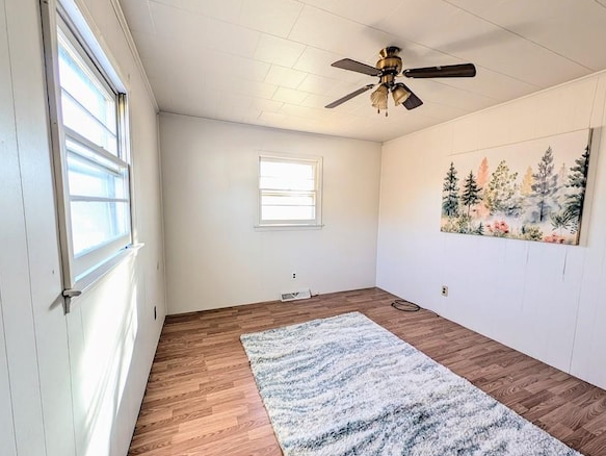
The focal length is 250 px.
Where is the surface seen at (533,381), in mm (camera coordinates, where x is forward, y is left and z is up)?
(2104, -1893, -1263)

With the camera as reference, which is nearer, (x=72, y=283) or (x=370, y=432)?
(x=72, y=283)

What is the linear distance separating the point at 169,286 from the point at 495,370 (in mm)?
3566

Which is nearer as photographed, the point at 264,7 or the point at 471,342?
the point at 264,7

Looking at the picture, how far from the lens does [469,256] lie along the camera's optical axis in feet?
9.88

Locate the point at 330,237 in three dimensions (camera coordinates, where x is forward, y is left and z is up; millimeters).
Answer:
(4086, -423, -162)

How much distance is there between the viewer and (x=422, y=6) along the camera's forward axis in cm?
142

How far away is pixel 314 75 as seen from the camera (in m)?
2.14

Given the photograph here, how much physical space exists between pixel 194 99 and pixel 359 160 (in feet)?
8.45

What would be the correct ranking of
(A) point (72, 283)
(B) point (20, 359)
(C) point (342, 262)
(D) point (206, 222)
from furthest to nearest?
(C) point (342, 262)
(D) point (206, 222)
(A) point (72, 283)
(B) point (20, 359)

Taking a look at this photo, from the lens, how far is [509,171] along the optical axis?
2.59 metres

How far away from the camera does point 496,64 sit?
195cm

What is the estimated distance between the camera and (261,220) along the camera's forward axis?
3620 millimetres

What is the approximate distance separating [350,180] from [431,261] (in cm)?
171

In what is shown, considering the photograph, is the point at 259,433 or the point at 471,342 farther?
the point at 471,342

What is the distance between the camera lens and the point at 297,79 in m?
2.21

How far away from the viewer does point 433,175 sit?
3402 millimetres

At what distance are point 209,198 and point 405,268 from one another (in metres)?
3.03

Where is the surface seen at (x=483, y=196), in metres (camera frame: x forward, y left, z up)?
(2.83, -1.97, 0.34)

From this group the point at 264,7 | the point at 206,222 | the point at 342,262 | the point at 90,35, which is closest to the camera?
the point at 90,35

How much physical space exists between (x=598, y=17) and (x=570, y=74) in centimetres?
78

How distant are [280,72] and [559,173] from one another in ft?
8.32

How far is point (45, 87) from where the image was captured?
2.36 feet
